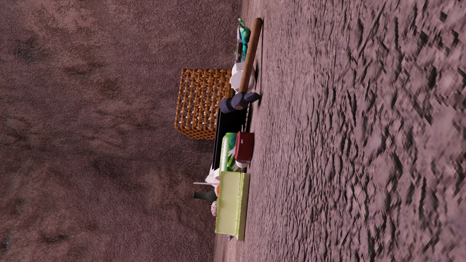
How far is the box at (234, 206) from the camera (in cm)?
97.0
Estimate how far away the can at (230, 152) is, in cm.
108.3
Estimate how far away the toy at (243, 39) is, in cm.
142.1
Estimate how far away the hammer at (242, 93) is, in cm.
96.1
